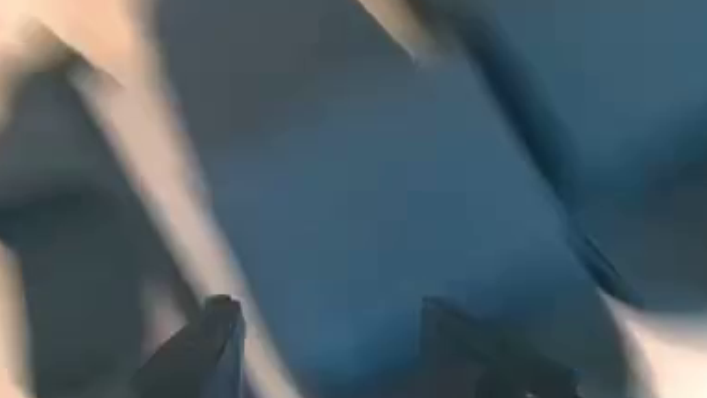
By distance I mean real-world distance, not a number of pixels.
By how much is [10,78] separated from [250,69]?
1.094 feet

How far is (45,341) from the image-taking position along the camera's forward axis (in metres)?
0.34

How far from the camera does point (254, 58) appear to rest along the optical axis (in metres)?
0.23

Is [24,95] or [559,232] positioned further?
[24,95]

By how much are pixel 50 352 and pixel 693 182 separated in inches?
13.12

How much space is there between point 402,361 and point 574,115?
3.35 inches

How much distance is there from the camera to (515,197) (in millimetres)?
177

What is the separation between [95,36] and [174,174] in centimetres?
15.0

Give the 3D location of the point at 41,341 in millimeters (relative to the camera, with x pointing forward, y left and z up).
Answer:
(342, 190, -87)

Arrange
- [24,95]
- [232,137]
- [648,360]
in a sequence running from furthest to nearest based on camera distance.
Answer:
1. [24,95]
2. [648,360]
3. [232,137]

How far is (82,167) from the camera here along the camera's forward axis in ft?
1.14

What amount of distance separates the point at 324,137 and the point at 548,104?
0.212ft

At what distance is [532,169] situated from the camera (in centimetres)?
18.0

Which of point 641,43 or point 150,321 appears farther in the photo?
point 150,321

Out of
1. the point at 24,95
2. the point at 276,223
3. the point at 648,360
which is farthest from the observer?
the point at 24,95

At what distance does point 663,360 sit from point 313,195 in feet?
0.84

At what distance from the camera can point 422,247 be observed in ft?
0.57

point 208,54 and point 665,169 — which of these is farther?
point 208,54

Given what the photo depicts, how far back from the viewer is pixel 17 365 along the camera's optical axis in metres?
0.36

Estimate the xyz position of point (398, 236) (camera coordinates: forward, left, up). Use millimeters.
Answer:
(172, -12, -11)

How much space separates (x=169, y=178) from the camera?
0.41 metres

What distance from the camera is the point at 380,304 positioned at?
0.556ft

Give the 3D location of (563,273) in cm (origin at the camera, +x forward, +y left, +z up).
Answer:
(18.2, -6.0, -2.2)
